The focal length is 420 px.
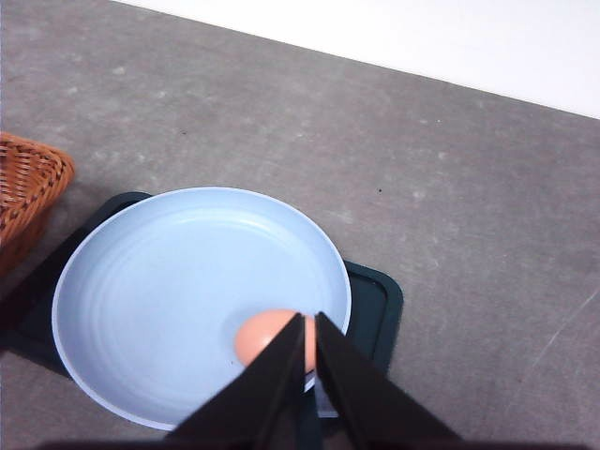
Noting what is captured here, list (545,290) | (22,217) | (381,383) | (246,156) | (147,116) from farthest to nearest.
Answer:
(147,116) → (246,156) → (545,290) → (22,217) → (381,383)

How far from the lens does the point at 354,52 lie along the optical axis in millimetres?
648

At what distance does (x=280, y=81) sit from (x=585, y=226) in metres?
0.406

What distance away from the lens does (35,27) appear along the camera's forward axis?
2.029 ft

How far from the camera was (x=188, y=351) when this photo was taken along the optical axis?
288mm

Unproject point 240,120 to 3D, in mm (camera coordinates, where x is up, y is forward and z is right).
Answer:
(123, 505, -81)

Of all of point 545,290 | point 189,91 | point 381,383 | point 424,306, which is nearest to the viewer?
point 381,383

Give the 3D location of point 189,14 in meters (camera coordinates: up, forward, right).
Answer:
(0.340, 0.692, -0.192)

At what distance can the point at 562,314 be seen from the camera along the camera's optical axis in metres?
0.353

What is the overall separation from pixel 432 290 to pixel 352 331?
3.38 inches

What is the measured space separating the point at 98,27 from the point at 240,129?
33.4cm

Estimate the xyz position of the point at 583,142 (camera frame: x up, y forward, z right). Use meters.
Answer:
(0.107, 0.553, 0.358)

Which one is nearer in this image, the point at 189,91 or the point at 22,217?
the point at 22,217

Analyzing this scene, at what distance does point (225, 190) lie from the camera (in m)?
0.363

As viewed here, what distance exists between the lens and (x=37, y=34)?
0.605 metres

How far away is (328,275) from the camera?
0.328 metres

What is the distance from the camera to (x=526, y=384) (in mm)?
306

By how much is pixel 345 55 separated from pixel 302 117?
194 mm

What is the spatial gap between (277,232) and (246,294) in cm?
6.2

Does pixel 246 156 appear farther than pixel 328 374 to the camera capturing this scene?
Yes

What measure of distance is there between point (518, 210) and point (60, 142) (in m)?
0.480

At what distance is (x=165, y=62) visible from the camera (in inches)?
22.99
